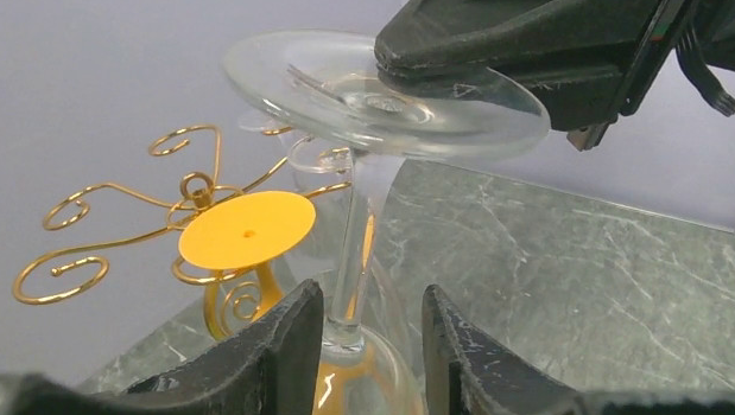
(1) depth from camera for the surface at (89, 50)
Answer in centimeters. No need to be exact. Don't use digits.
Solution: sixty-two centimetres
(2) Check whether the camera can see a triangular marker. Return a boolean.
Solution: false
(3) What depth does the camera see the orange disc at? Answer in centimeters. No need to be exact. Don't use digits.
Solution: twenty-nine centimetres
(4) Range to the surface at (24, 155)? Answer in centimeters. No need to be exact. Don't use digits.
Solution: fifty-nine centimetres
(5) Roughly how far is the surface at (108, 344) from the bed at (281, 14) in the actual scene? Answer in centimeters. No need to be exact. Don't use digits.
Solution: not found
